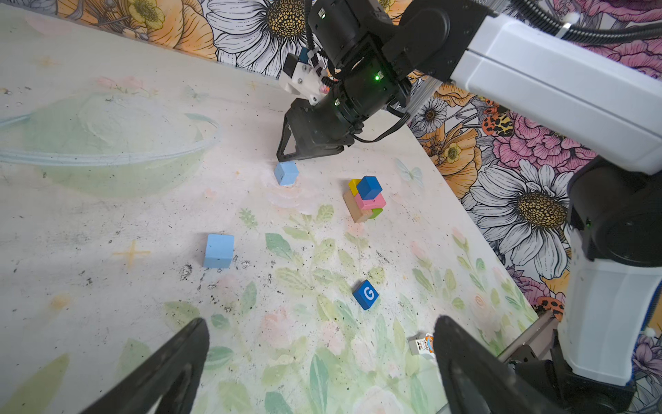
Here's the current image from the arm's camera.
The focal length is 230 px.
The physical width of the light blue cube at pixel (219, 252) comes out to 1.2 inches.
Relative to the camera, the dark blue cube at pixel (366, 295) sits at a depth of 14.1 inches.
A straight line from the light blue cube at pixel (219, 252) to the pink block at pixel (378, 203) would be 11.5 inches long.
